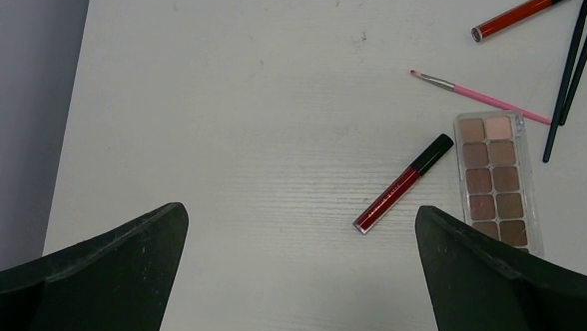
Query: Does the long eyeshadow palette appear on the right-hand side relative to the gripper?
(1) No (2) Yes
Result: 2
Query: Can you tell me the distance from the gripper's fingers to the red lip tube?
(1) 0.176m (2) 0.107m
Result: 1
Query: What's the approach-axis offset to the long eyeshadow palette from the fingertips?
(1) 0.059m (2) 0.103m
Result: 2
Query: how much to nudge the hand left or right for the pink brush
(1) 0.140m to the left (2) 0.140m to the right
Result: 2
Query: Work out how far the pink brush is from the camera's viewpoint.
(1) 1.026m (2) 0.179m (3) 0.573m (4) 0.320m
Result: 4
